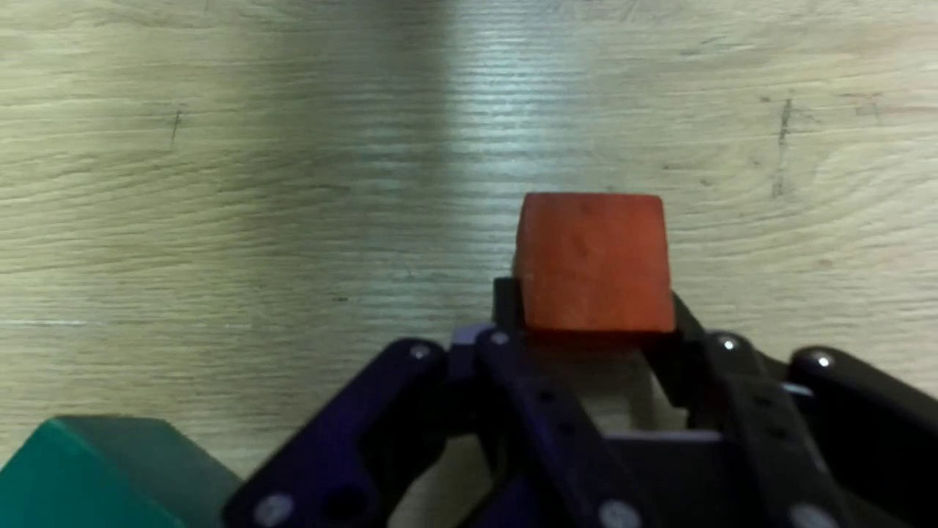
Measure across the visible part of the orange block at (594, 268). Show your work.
Actual size ≈ 4.1 cm
Opposite edges: (593, 340), (596, 194)
Apparent size = √((596 − 593)² + (340 − 194)²) = 146 px
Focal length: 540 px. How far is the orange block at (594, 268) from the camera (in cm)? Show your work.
Depth = focal length × actual size ÷ apparent size = 540 × 4.1 ÷ 146 = 15.2 cm
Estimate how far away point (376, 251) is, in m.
0.195
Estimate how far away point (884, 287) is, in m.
0.187
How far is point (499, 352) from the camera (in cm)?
12.0
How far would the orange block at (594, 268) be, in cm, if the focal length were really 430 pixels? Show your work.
Depth = focal length × actual size ÷ apparent size = 430 × 4.1 ÷ 146 = 12.1 cm
